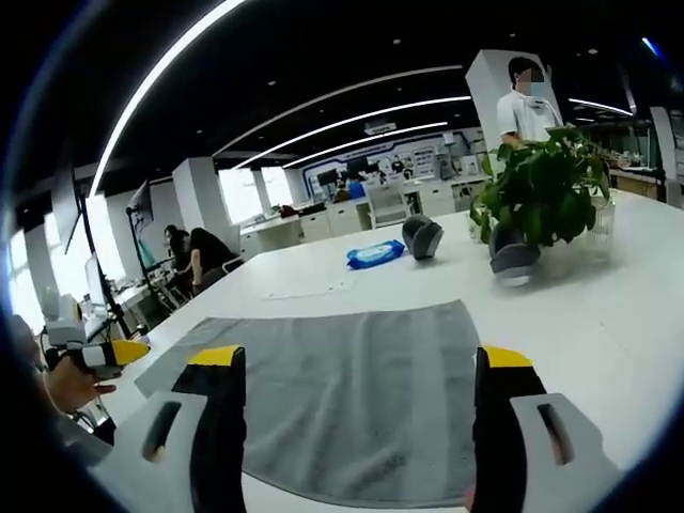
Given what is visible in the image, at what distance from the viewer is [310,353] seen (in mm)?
353

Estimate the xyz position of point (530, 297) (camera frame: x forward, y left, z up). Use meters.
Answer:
(0.308, -0.314, -0.085)

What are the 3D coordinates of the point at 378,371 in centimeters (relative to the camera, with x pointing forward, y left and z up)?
(28.1, -3.4, -16.9)

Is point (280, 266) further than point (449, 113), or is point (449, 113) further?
point (449, 113)

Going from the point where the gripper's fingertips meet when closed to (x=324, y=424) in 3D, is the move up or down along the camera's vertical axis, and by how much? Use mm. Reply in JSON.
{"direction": "down", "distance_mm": 155}

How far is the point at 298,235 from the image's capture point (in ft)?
14.468

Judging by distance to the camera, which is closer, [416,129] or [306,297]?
[306,297]

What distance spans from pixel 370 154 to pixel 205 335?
6.185 meters

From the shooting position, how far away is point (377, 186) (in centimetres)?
276.2

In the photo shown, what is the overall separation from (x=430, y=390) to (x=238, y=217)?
5.846 metres

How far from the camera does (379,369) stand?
11.21 inches

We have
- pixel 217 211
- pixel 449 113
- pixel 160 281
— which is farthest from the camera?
pixel 449 113

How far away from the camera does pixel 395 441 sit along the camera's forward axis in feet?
0.558

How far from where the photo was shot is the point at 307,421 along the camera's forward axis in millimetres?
218

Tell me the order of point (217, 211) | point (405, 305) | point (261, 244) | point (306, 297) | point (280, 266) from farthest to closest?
point (217, 211)
point (261, 244)
point (280, 266)
point (306, 297)
point (405, 305)

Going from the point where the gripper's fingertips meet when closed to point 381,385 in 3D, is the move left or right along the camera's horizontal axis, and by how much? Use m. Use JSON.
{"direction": "right", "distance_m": 0.024}

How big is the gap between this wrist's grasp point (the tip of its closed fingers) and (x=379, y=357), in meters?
0.212

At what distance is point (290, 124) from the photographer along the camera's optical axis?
4.472m

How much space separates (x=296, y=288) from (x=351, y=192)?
321.3cm

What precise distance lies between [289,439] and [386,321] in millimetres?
262

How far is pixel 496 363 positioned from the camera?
0.075 m

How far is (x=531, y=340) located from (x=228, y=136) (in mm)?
5094

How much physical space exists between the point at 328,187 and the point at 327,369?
19.189 feet

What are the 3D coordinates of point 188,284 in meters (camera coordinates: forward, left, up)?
(2.039, 1.872, -0.396)

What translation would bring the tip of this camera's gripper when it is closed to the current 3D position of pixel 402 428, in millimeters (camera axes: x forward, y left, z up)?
(58, -41, -138)

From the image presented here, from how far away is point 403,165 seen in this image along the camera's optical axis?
5848 mm

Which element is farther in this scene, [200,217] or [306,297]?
[200,217]
